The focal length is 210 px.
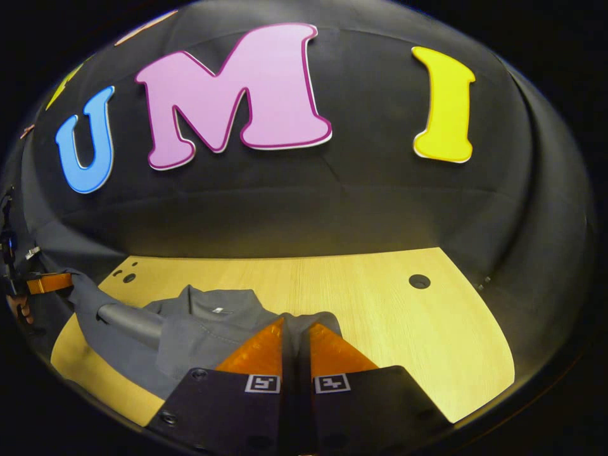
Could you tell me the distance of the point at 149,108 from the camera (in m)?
0.233

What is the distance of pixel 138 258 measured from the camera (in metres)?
0.555

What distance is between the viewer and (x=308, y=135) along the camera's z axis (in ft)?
1.009

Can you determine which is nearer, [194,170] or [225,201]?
[194,170]

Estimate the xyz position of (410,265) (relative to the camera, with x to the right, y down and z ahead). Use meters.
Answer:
(0.273, 0.107, 0.462)

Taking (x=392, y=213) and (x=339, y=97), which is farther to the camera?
(x=392, y=213)

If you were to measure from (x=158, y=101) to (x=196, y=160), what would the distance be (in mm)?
170

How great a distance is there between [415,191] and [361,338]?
0.348m

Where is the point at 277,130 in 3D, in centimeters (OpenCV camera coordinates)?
(-4.2, -18.4, 30.0)

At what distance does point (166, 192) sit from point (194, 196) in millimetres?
74

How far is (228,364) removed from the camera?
0.076 meters

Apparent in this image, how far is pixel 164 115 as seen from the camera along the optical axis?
25.2 centimetres

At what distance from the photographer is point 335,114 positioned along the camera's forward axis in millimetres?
284

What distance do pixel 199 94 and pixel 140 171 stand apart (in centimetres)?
23.5

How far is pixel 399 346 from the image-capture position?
264 millimetres

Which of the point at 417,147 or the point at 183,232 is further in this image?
the point at 183,232

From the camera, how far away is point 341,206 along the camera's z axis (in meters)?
0.415

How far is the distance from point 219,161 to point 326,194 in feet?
0.714

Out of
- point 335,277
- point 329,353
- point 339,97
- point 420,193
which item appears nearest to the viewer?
point 329,353

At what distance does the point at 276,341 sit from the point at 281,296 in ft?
1.054

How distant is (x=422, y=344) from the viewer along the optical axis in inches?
9.98

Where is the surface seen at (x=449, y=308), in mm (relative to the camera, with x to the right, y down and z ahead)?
(311, 186, 313)

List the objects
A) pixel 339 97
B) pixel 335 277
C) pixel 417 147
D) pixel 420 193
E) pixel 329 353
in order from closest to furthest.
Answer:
pixel 329 353 < pixel 339 97 < pixel 417 147 < pixel 420 193 < pixel 335 277
